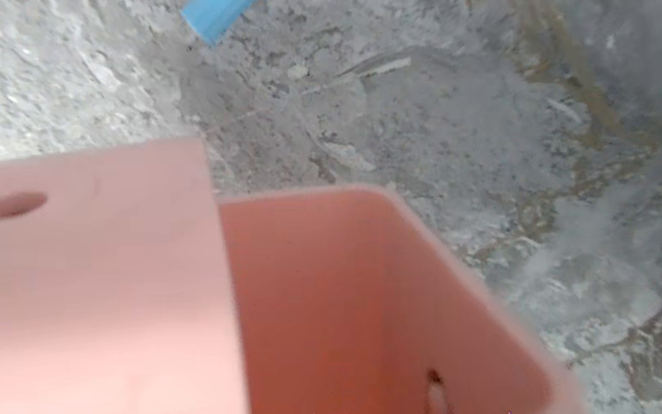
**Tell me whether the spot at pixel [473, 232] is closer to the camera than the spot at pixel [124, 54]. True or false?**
false

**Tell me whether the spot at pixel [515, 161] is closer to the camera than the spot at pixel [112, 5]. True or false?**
false

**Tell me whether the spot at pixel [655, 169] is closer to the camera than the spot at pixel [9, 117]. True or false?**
false

